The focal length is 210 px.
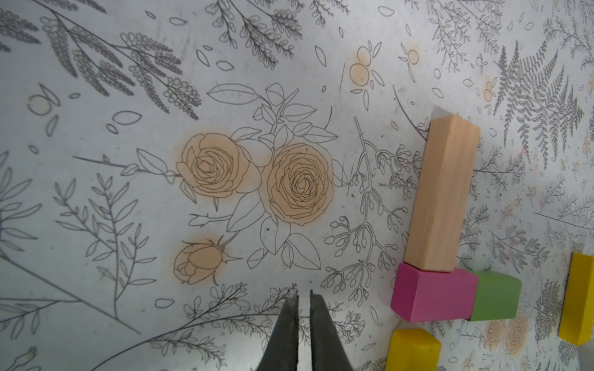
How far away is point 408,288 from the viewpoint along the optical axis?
12.4 centimetres

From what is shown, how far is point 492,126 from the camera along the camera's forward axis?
6.30 inches

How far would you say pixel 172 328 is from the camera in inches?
3.45

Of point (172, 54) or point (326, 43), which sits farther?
point (326, 43)

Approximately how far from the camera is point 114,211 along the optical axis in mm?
78

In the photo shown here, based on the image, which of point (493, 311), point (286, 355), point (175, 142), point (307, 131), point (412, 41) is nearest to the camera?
point (286, 355)

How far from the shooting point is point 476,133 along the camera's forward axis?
13.0 centimetres

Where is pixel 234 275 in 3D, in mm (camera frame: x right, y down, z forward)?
(-30, 38, 96)

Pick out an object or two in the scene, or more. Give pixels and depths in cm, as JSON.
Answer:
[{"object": "tan block", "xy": [441, 198], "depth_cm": 12.3}, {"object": "pink block", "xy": [434, 301], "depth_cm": 12.6}, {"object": "green block", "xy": [497, 297], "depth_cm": 15.4}]

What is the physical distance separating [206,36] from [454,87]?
0.504 feet

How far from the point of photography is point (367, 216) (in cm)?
12.2

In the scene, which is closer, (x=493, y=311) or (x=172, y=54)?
(x=172, y=54)

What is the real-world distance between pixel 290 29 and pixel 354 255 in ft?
0.374

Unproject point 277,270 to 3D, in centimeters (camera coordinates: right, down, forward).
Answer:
(-1.1, 3.9, 10.3)

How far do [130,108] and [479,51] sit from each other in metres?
0.212

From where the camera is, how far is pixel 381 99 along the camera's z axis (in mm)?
120

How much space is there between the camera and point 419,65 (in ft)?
0.420

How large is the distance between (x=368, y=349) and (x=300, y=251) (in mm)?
79
